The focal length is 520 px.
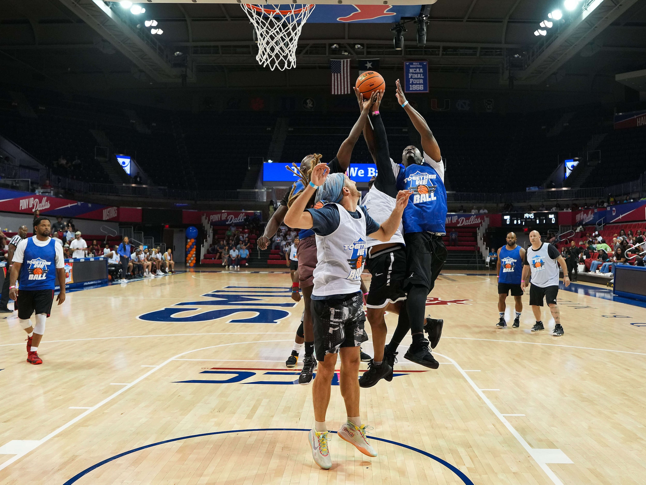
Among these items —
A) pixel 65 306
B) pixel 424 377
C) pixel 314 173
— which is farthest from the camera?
pixel 65 306

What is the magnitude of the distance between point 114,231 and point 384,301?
28126 mm

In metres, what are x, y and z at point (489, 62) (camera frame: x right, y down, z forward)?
(9.52, -10.26, 29.61)

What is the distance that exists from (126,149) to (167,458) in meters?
33.9

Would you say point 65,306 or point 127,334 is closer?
point 127,334

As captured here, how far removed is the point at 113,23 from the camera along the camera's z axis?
23.0 meters

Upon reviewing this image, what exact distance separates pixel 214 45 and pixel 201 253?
1201 centimetres

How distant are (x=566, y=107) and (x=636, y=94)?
4360 mm

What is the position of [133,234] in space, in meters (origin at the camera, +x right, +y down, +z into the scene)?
(-11.24, -0.50, 31.47)

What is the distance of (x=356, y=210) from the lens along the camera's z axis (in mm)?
3852

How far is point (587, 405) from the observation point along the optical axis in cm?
492

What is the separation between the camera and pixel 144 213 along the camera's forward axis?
30901mm

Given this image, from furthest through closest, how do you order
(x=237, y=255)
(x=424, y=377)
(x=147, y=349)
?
(x=237, y=255) > (x=147, y=349) > (x=424, y=377)

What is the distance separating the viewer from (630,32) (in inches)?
1057

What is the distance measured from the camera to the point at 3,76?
32.4 meters

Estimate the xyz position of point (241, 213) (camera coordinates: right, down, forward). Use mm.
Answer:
(-5057, -1780, 32548)

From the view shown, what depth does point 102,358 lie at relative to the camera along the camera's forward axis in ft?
23.1

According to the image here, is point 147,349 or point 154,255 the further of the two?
point 154,255

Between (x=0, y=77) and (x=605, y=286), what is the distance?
114 feet

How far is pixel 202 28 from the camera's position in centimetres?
2656

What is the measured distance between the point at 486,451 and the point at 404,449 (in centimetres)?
60

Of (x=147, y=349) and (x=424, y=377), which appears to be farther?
(x=147, y=349)

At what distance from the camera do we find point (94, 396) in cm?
524
